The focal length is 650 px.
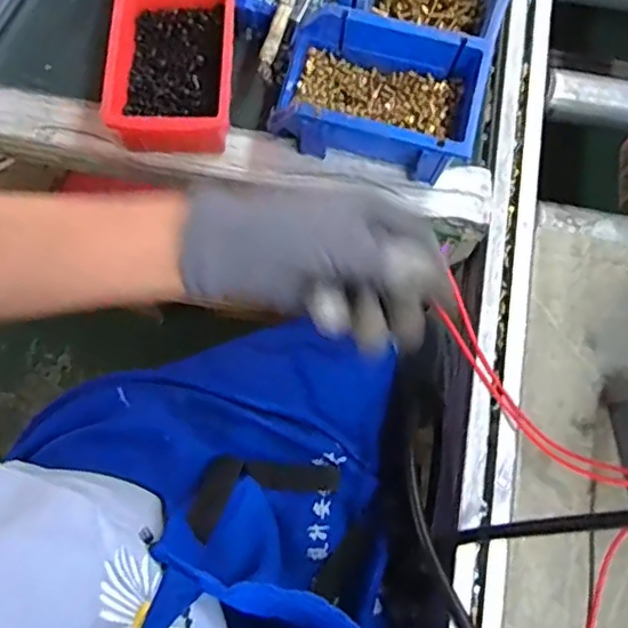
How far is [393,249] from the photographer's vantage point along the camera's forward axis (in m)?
0.343

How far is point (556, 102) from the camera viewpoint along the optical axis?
0.640 metres

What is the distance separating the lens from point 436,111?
21.03 inches

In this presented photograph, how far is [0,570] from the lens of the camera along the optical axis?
0.645 ft

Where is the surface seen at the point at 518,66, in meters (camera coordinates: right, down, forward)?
(0.196, -0.237, 0.615)

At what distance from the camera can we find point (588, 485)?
1.693ft

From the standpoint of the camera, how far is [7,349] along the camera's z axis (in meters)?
1.277

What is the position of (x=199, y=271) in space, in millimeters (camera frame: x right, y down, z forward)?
(-63, -24, 356)

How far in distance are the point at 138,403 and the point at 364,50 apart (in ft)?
1.166

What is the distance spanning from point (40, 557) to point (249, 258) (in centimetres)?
19.2

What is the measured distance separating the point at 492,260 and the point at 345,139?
16.8 centimetres

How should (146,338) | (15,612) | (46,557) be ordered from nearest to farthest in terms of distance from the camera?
(15,612) < (46,557) < (146,338)

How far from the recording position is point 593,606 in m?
0.498

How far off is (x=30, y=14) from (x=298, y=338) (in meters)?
0.394

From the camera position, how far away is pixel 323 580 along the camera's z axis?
629 millimetres

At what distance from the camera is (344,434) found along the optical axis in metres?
0.649

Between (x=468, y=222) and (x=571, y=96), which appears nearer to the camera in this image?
(x=468, y=222)

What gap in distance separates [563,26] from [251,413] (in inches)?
50.60

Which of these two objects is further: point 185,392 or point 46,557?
point 185,392

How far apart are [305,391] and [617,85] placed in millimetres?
432

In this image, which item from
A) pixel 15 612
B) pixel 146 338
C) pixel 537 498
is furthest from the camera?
pixel 146 338

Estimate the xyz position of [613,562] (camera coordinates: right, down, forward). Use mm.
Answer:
(228, 188, 508)

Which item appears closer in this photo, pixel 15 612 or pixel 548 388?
pixel 15 612
